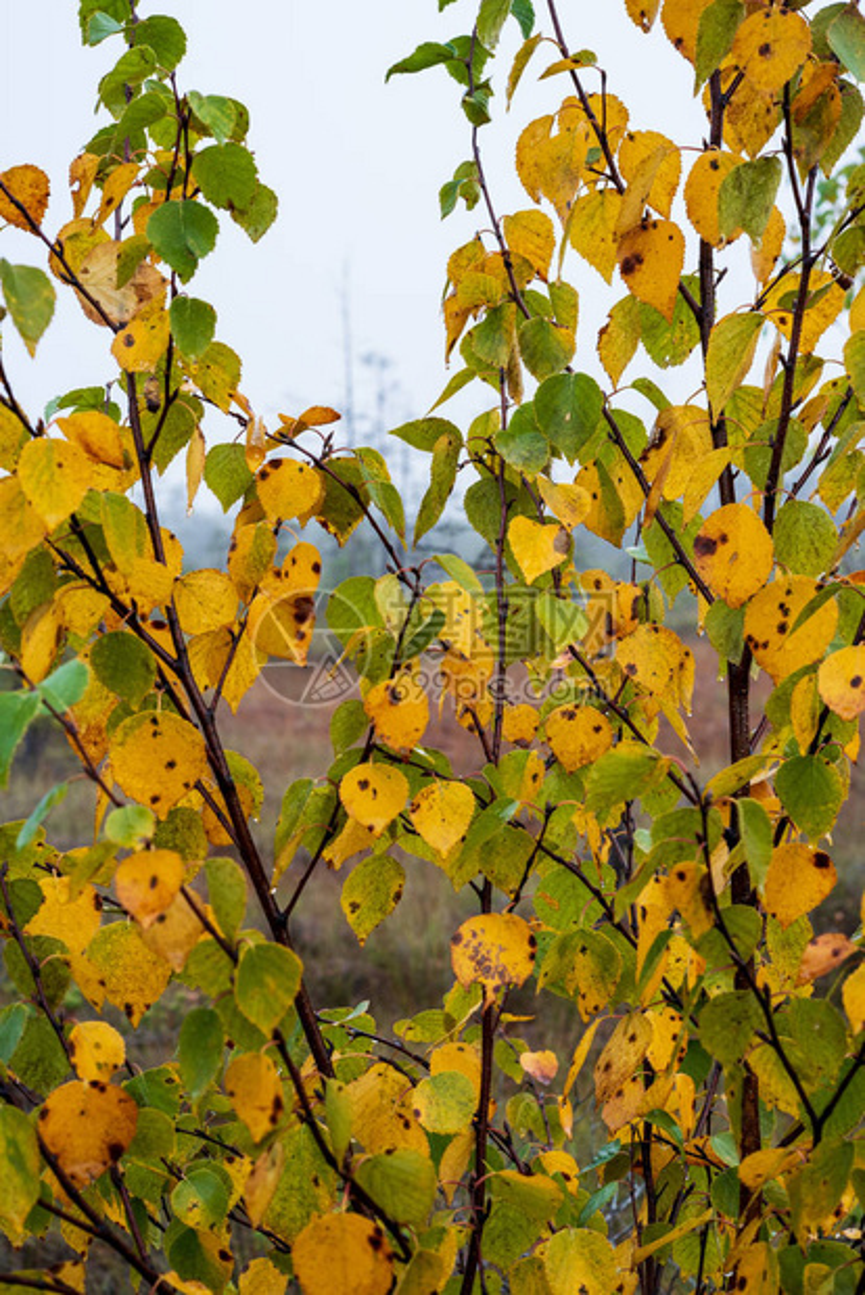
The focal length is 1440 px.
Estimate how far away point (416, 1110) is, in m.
0.513
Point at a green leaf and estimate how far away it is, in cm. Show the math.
Pixel: (439, 483)
Endpoints: (416, 542), (458, 433)
Span in the image = sqrt((458 - 416)^2 + (542 - 433)^2) = 117 px
Real span: about 4.6 cm
Distance = focal length * real span / span in the image = 1440 * 4.6 / 117 = 56.6 cm
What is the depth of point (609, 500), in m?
0.604
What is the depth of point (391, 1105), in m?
0.521
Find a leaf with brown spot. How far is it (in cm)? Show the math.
Pixel: (88, 1128)
Endpoints: (69, 1176), (107, 1085)
Span in the image = sqrt((107 - 69)^2 + (1176 - 1085)^2) = 99 px
Real span: about 3.2 cm
Distance = focal length * real span / span in the image = 1440 * 3.2 / 99 = 46.5 cm
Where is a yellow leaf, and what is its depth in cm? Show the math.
Pixel: (157, 759)
Endpoints: (143, 713), (172, 807)
Span in the image = sqrt((172 - 143)^2 + (807 - 713)^2) = 98 px
Real span: about 3.3 cm
Distance = focal length * real span / span in the image = 1440 * 3.3 / 98 = 48.5 cm
